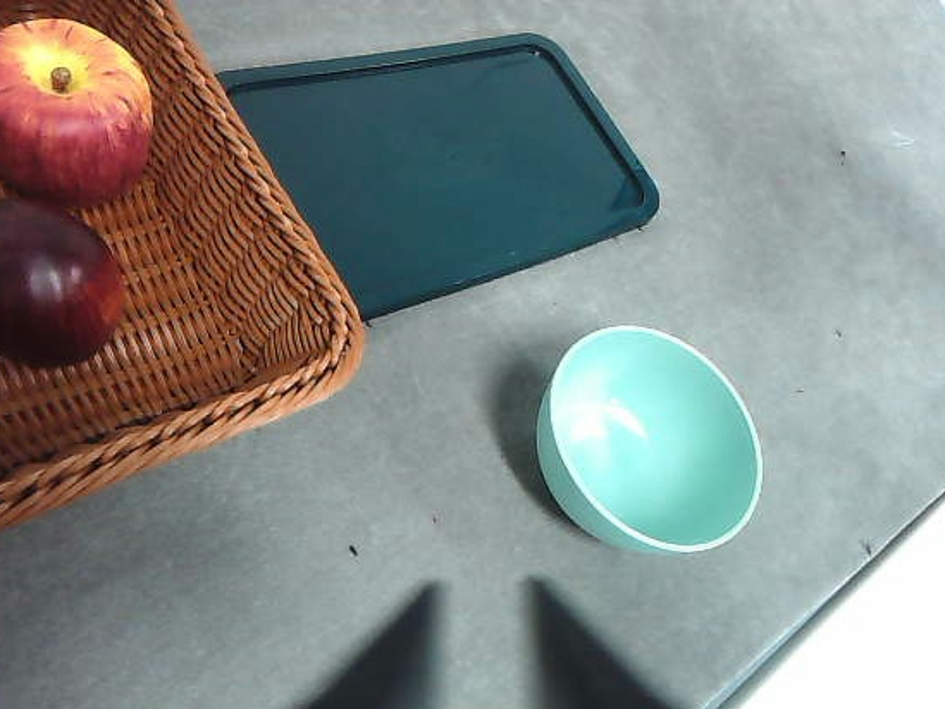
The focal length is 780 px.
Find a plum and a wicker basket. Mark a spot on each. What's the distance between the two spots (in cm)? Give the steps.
Plum: at (30, 281), depth ≈ 28.0 cm
Wicker basket: at (250, 277), depth ≈ 35.6 cm
Gap in the image plane ≈ 5.7 cm
Depth gap = 35.6 - 28.0 = 7.6 cm
Total distance = √(gap in the image plane² + depth gap²) = √(5.7² + 7.6²) = 9.5 cm
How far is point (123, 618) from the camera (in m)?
0.309
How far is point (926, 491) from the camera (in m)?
0.527
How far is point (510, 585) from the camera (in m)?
0.381
